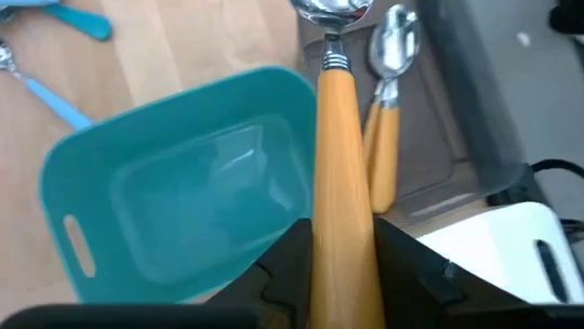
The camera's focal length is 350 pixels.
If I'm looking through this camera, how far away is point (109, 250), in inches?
11.2 inches
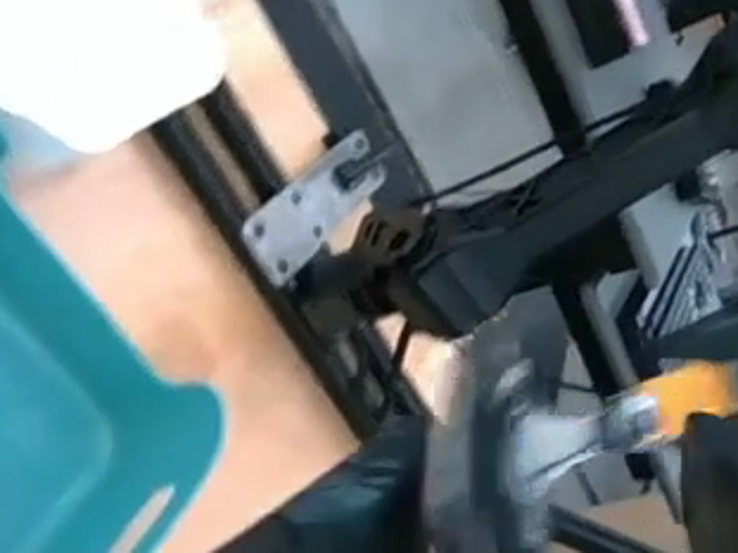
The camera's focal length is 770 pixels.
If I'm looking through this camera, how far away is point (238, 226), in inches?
21.9 inches
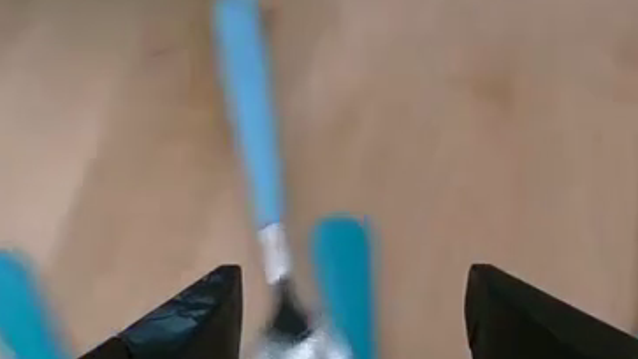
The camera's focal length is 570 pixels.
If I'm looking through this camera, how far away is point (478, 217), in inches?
7.6 inches
